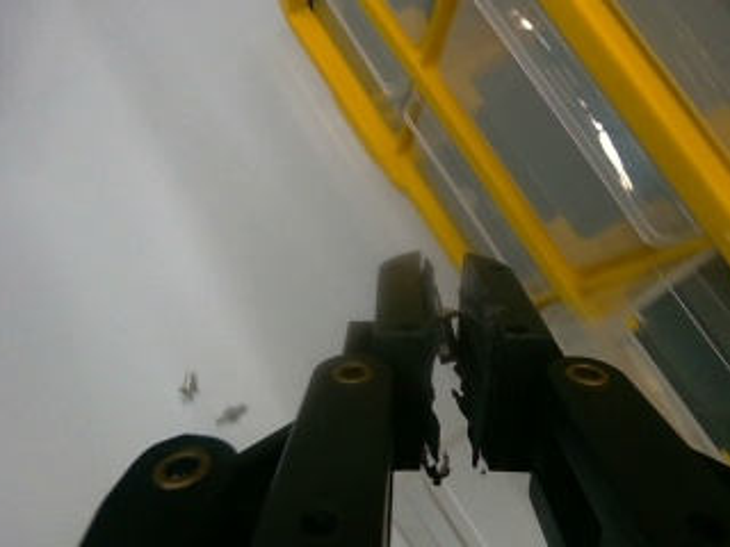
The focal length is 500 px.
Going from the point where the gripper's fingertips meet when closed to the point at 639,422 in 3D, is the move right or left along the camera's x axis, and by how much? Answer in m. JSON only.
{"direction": "right", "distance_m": 0.020}

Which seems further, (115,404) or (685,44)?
(115,404)

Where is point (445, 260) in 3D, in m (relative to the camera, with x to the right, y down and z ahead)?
(0.055, -0.009, 0.333)

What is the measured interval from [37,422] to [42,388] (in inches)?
0.78

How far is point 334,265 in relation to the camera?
1.084 ft

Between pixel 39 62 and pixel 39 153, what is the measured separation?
66 mm

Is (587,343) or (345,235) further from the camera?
(345,235)

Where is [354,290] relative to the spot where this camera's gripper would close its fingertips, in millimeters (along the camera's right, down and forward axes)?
(-21, 5, 216)

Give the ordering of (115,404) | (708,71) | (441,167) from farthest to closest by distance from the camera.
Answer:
(115,404)
(441,167)
(708,71)

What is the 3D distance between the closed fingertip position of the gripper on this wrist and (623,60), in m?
0.082

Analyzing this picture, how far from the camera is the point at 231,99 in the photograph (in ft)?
1.141

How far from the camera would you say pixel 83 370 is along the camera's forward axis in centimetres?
31.0

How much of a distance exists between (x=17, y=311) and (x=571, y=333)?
1.057 feet

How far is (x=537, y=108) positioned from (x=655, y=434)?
0.136m

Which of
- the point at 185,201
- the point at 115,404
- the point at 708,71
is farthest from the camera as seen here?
the point at 185,201

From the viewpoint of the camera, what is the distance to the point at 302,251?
331 mm

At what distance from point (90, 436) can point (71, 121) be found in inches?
8.02

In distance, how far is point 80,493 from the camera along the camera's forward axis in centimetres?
29.6

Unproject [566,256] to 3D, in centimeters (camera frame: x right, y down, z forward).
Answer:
(8.7, -0.7, 20.8)

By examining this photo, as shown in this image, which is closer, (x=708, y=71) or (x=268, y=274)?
(x=708, y=71)

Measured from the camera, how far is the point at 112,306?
1.043 ft

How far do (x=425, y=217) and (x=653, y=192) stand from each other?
0.637 ft

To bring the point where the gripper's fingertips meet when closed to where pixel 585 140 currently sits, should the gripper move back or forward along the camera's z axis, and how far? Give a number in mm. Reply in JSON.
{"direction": "forward", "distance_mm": 32}

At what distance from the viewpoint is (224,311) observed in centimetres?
32.1

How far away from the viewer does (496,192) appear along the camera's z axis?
8.76 inches

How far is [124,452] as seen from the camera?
302mm

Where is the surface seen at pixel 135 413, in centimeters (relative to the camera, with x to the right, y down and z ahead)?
(-13.8, 8.5, 30.6)
